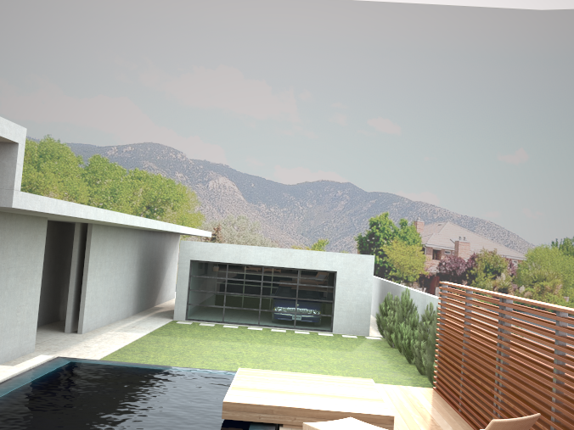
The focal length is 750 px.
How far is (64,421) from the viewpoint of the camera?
27.2ft

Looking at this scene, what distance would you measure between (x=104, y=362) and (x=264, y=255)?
14112 millimetres

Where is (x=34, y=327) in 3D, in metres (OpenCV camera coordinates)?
(-5.50, 2.46, 16.31)

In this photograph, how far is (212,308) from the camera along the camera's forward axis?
2626 centimetres

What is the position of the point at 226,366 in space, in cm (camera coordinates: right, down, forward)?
(-135, 336, 1667)

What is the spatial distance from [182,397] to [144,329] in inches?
501

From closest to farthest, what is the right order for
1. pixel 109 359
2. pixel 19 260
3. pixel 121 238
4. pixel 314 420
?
pixel 314 420 < pixel 19 260 < pixel 109 359 < pixel 121 238

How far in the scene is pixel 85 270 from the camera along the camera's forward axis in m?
20.2

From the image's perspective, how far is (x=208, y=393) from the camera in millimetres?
10492

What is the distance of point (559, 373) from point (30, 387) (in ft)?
21.7

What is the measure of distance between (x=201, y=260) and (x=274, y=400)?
17455mm

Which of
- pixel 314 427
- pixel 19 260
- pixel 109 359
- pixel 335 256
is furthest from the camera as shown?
pixel 335 256

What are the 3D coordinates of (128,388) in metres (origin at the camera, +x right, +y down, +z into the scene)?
(-2.19, 2.39, 10.39)

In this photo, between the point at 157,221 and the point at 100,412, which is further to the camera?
the point at 157,221

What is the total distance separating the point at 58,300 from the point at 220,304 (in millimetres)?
5889

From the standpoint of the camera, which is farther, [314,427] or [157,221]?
[157,221]

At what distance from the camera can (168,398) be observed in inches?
391

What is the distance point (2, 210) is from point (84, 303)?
7458 mm

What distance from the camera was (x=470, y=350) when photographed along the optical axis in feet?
34.1

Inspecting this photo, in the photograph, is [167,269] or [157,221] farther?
[167,269]

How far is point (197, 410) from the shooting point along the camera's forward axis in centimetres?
933

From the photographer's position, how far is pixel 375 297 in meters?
34.1

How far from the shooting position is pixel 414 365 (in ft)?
63.6
